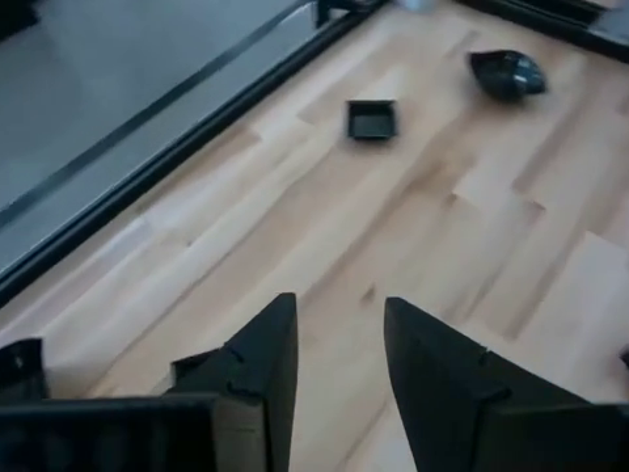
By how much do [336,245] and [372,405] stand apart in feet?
0.525

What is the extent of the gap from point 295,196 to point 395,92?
0.682 ft

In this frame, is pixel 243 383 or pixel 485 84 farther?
pixel 485 84

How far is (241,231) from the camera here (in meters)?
0.457

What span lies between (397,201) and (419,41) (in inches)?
11.34

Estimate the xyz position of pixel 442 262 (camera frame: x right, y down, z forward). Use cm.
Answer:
(12.7, 2.7, 42.5)

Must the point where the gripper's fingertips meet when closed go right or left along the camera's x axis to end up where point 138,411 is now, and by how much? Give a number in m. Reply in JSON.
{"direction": "left", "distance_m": 0.023}

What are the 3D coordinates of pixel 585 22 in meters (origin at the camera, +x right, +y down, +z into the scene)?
(0.378, -0.298, 0.597)

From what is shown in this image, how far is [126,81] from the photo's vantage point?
200.1 centimetres

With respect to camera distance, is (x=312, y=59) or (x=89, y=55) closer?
(x=312, y=59)

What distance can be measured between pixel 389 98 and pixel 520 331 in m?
0.325

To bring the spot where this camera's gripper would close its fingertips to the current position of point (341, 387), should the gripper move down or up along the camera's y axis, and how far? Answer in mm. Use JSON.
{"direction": "down", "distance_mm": 111}

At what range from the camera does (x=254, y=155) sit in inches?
20.21

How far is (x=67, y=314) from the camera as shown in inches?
16.37

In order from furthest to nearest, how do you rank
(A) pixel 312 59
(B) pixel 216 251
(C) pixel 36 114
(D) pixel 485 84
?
1. (C) pixel 36 114
2. (A) pixel 312 59
3. (D) pixel 485 84
4. (B) pixel 216 251

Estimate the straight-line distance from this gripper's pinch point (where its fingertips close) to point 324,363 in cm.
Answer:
28.4

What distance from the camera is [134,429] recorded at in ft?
0.116

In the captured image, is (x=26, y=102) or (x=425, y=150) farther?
(x=26, y=102)

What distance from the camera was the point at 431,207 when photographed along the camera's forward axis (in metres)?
0.461

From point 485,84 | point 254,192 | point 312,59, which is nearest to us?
point 254,192

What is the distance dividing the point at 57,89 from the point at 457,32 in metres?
2.034

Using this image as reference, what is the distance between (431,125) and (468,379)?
0.500 meters

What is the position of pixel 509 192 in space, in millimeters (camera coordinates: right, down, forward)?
(212, -48, 466)

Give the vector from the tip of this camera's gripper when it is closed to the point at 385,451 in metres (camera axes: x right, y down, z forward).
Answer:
(0.049, 0.153, 0.229)

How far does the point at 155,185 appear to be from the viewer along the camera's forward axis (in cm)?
49.6

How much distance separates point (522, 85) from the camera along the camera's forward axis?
52.0 cm

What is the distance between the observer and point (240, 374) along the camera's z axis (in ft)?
0.213
